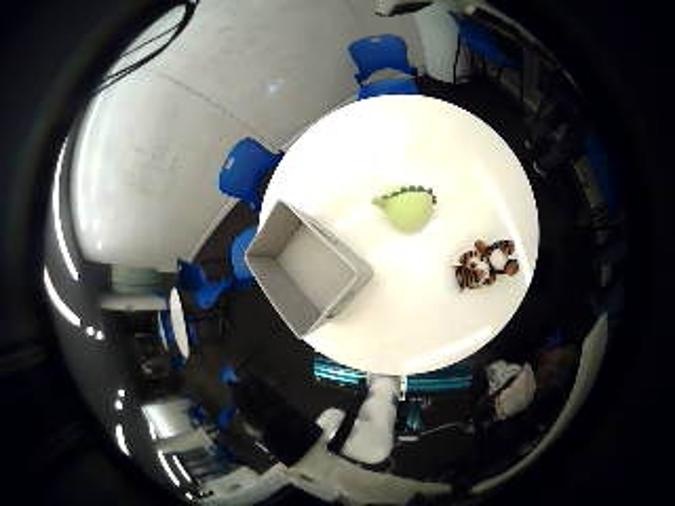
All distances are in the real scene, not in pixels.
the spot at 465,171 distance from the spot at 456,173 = 3cm
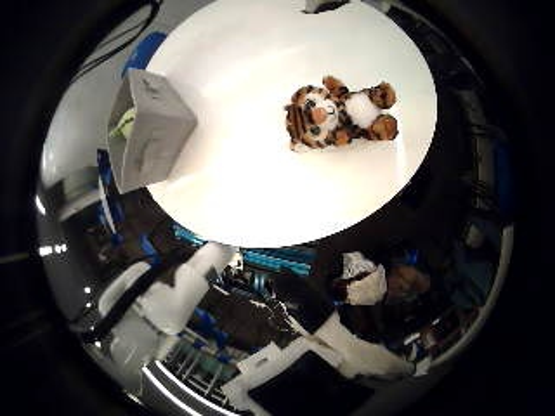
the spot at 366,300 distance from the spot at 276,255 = 106cm
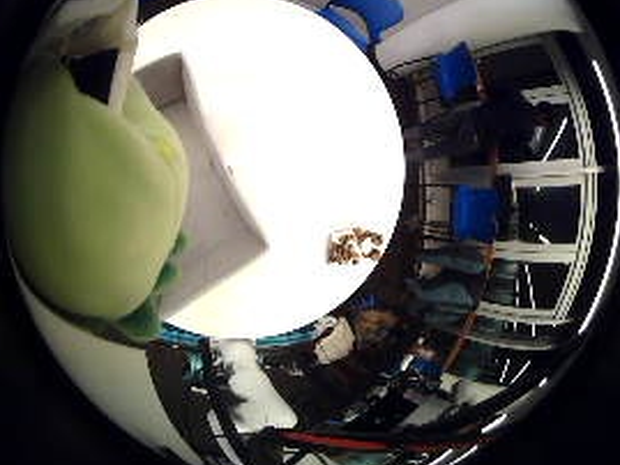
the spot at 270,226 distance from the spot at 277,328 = 31cm
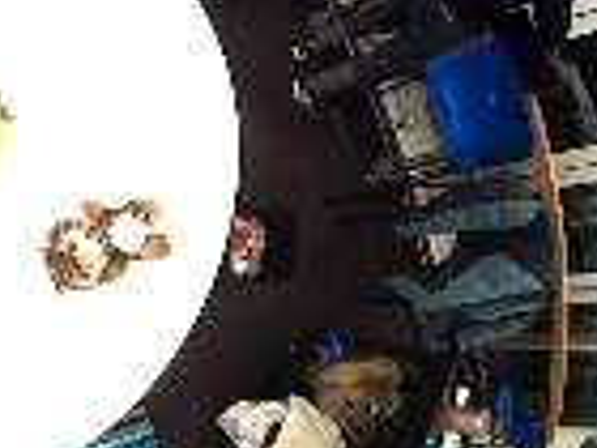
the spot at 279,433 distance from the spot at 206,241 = 95cm
